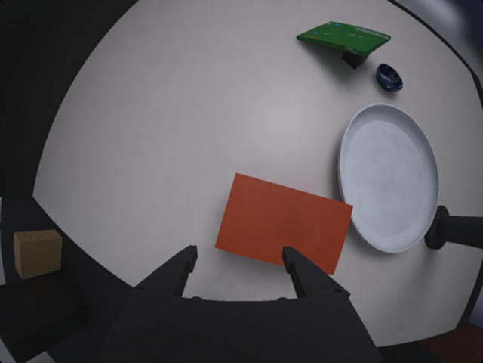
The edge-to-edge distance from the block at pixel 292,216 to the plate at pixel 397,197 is 13 mm.
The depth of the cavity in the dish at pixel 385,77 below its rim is 23 mm.
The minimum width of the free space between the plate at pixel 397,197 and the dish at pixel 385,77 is 46 mm.
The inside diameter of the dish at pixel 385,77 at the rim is 61 mm.
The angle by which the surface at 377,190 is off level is 0°.
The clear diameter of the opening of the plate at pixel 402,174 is 237 mm.
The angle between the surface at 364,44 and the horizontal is 29°.
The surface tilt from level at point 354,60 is 90°.
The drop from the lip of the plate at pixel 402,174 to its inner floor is 25 mm.
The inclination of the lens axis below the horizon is 83°.
